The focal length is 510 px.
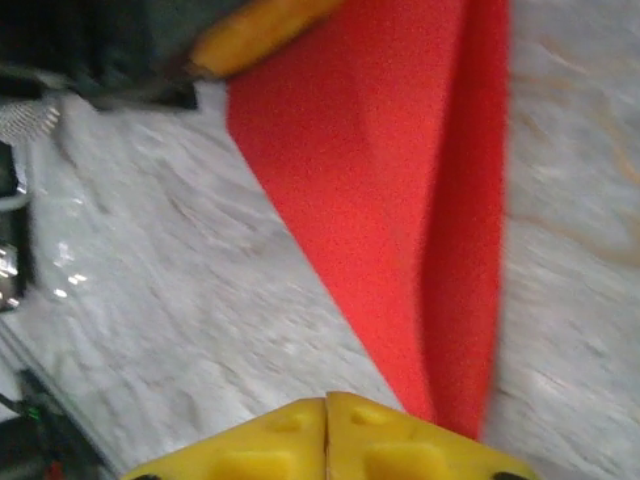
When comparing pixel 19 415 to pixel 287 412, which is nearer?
pixel 287 412

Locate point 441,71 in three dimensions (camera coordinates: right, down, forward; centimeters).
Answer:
(2.9, -4.0, 11.9)

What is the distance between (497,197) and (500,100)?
0.02 metres

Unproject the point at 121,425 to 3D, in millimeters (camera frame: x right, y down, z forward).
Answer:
(-128, 120, 332)

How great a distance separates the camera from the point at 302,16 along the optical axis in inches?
5.25

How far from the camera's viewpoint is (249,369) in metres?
0.21

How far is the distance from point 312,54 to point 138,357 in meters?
0.22

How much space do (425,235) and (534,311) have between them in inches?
1.21

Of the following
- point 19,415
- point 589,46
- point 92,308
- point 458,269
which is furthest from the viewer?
point 19,415

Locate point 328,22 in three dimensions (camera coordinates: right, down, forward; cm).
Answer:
(0.2, -6.2, 14.3)

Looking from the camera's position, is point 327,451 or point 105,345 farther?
point 105,345

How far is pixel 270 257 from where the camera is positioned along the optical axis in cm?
18.7

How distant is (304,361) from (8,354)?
1.800 feet

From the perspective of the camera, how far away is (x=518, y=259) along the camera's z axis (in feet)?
0.38

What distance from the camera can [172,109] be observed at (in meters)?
0.17

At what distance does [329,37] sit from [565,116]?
70mm

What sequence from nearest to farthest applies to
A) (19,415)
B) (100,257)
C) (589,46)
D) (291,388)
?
(589,46)
(291,388)
(100,257)
(19,415)

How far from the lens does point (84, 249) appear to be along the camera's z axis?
34.0 centimetres

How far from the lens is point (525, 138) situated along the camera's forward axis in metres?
0.11

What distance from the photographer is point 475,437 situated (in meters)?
0.13

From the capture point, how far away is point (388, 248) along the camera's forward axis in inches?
5.51

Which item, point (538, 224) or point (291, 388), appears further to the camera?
point (291, 388)

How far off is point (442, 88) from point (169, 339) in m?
0.20
